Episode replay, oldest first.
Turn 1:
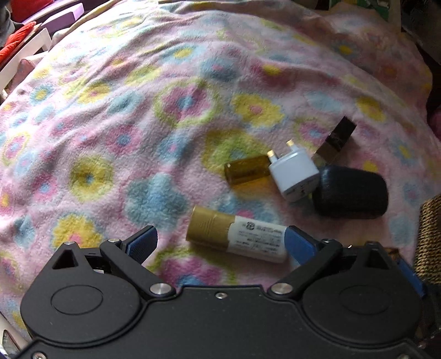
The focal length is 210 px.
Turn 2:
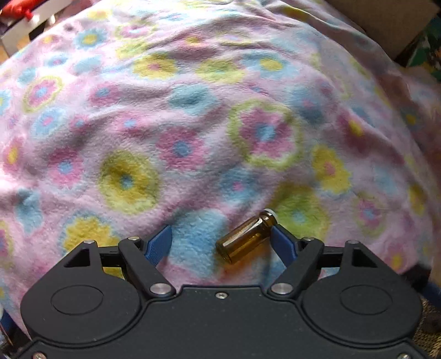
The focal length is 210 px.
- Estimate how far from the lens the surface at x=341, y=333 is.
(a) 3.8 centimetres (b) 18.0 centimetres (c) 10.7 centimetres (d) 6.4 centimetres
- (a)
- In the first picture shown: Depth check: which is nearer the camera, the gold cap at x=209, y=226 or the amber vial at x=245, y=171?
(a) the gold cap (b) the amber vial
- (a)
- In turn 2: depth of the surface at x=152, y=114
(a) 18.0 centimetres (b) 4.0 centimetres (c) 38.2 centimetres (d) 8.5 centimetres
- (a)
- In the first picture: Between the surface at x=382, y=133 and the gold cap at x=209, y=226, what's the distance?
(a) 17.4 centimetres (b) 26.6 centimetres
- (b)
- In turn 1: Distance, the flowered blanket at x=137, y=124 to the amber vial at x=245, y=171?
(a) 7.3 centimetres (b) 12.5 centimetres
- (b)
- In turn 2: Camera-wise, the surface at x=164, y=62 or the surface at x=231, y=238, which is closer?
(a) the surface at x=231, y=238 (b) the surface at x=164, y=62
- (a)
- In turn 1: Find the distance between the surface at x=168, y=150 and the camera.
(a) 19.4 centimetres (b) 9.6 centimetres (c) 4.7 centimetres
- (a)
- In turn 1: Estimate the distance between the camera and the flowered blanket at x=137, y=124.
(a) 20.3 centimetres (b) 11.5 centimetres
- (a)
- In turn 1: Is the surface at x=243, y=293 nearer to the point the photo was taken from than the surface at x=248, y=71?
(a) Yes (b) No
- (a)
